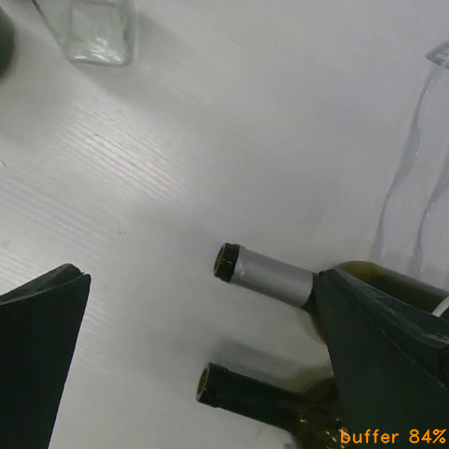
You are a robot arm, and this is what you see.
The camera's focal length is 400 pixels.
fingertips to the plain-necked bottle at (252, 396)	18.2 cm.
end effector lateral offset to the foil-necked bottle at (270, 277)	4.7 cm right.
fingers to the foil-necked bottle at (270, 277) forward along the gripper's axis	7.3 cm.
